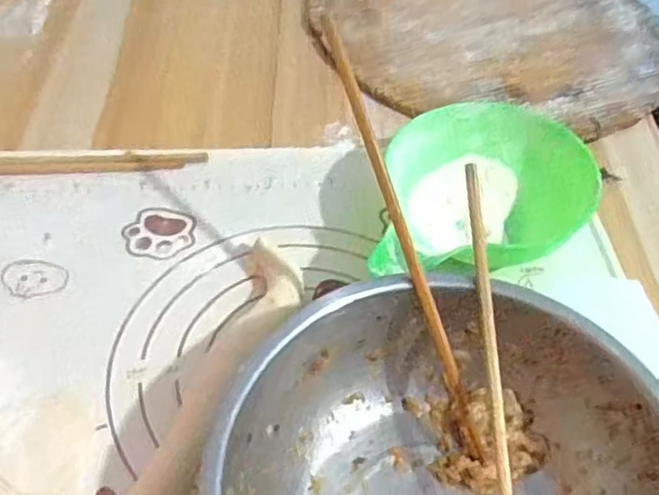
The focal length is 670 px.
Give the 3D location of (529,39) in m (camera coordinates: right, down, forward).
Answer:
(0.200, -0.204, 0.669)

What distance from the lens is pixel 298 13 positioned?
69.2 cm

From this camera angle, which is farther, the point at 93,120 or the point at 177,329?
the point at 93,120

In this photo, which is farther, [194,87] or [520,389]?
[194,87]

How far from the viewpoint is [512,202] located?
50.9 centimetres

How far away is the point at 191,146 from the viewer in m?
0.550

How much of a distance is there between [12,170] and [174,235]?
0.465 feet

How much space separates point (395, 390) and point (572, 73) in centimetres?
38.9

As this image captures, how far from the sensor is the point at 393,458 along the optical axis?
1.255 ft

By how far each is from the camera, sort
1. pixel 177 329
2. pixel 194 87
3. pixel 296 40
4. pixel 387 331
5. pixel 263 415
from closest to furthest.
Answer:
pixel 263 415 < pixel 387 331 < pixel 177 329 < pixel 194 87 < pixel 296 40

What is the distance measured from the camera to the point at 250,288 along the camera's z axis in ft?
1.497

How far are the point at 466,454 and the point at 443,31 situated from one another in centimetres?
43.3

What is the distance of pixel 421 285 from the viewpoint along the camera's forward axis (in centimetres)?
36.2

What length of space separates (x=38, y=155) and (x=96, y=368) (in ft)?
0.674

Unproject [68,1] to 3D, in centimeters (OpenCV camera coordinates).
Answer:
(-25.1, -23.7, 67.8)

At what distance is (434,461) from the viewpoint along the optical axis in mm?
380

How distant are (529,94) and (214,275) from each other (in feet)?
1.100

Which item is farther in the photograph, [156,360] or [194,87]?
[194,87]

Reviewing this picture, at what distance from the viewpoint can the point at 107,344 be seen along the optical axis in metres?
0.424

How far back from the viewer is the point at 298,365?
1.192ft

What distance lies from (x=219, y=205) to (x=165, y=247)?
0.176 ft

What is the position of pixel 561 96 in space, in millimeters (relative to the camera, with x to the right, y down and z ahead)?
(213, -136, 611)

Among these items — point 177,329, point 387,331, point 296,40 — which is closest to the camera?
point 387,331
